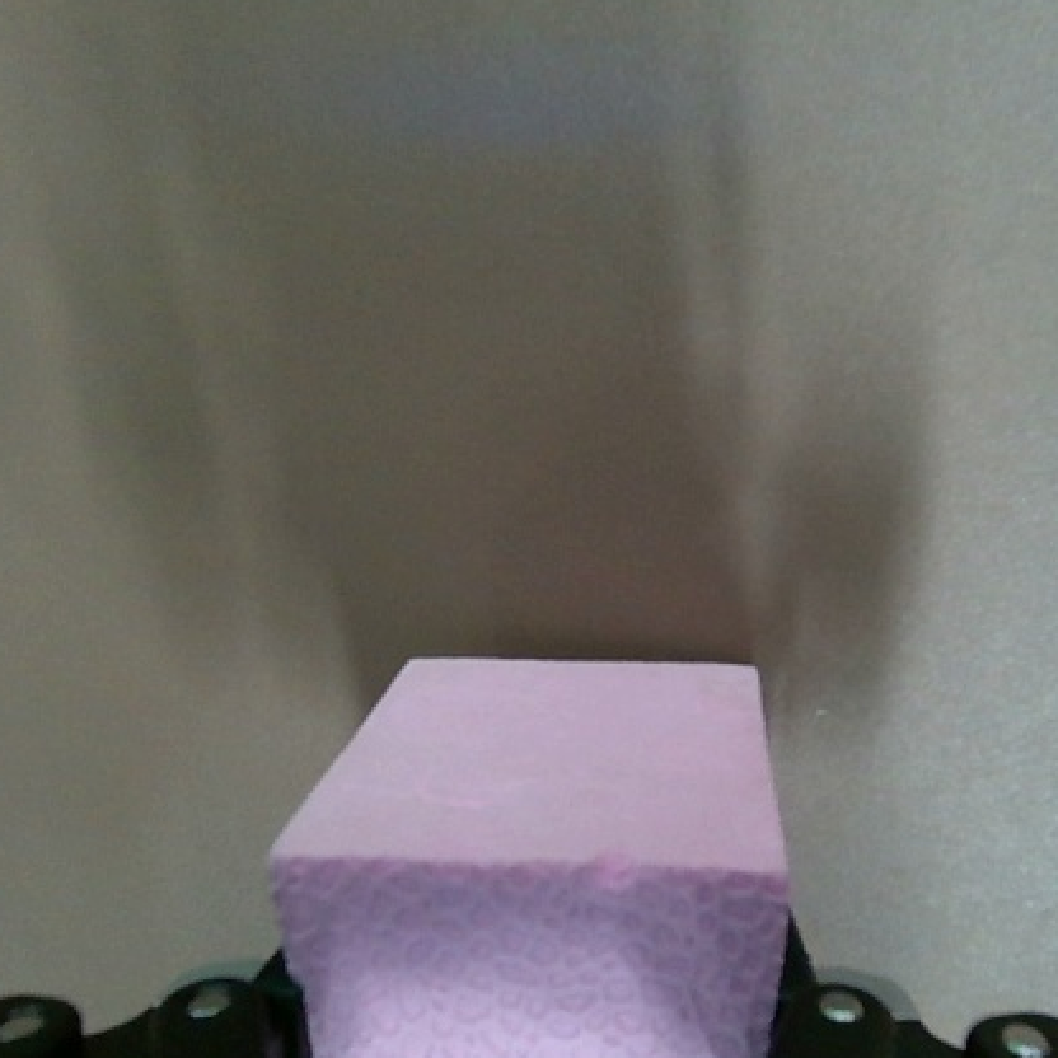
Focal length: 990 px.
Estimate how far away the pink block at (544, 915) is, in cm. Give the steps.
Actual size ~ 5.8 cm
Edge pixels: (281, 915), (784, 915)
Size in the image = 784 - 281 = 503 px
Depth = focal length * actual size / size in the image = 990 * 5.8 / 503 = 11.4 cm
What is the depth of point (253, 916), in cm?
20.7
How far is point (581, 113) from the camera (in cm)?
14.9
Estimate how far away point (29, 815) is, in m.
0.21
